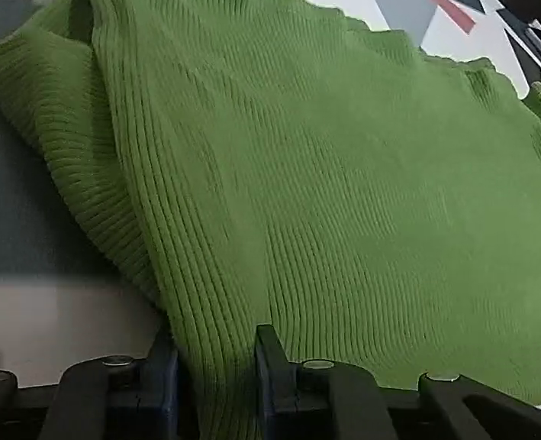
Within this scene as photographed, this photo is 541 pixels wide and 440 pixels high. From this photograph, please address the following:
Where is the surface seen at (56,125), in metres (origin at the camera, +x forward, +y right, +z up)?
(0.167, -0.067, 0.030)

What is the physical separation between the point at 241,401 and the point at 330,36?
8.60 inches

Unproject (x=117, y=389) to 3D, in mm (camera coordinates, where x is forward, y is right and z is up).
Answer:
(97, -27, -31)

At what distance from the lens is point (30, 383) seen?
148 mm

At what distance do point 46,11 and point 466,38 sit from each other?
40.9 centimetres

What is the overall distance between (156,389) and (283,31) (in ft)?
0.706

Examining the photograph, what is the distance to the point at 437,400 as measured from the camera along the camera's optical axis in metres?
0.087

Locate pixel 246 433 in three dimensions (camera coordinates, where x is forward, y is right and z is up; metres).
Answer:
(0.127, -0.005, -0.050)

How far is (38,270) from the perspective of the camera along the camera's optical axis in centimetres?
17.0

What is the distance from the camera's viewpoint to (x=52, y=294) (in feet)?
0.551

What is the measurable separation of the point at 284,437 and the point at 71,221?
0.119 metres

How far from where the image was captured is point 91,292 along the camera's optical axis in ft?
0.576

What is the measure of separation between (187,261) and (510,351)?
17.0 cm

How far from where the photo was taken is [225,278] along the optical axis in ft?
0.465

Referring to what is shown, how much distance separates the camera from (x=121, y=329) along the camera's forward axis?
17.4 cm

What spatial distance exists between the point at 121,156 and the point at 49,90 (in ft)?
0.145

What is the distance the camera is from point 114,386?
3.80 inches

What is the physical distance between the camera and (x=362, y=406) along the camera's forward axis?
86 mm
